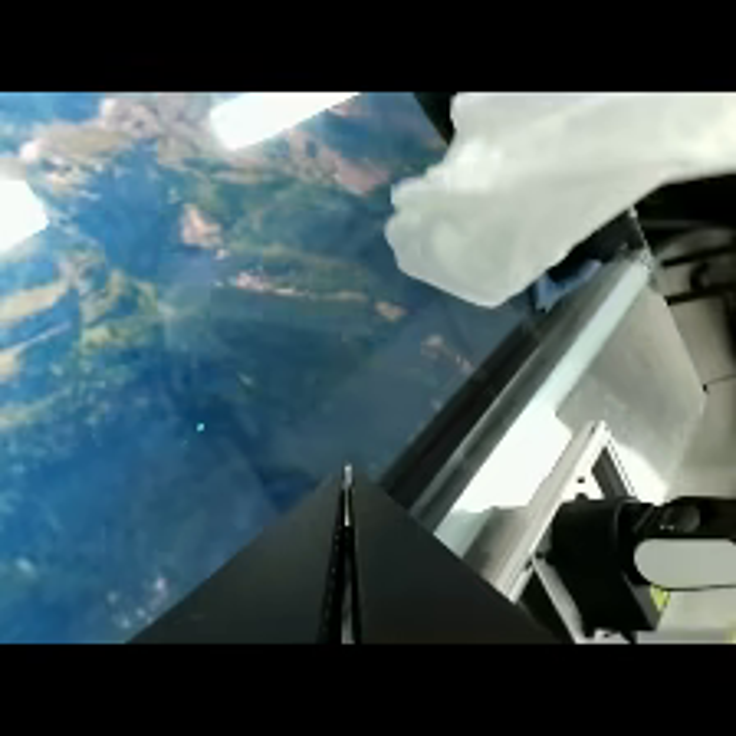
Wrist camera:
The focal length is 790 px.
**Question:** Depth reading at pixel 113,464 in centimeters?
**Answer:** The camera is 51.8 cm from pixel 113,464.

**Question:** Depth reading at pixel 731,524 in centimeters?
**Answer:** The camera is 70.9 cm from pixel 731,524.

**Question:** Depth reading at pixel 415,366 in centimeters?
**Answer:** The camera is 75.8 cm from pixel 415,366.

